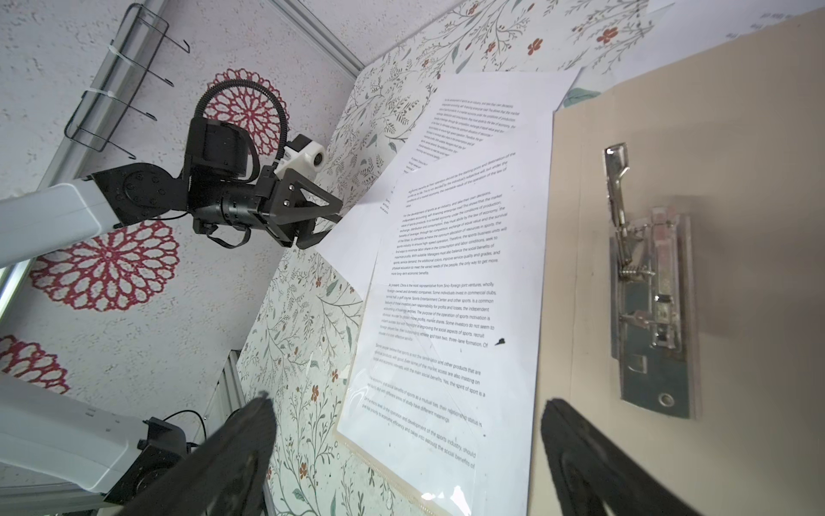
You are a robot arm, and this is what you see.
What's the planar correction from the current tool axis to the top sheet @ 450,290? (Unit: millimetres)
40 mm to the right, then 64 mm down.
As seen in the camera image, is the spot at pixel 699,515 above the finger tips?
No.
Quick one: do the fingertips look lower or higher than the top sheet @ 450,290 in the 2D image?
Lower.
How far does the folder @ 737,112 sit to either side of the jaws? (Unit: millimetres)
186 mm to the right.
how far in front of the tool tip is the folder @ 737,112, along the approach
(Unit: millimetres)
113 mm.
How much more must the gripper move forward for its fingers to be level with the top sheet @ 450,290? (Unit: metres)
0.161 m.
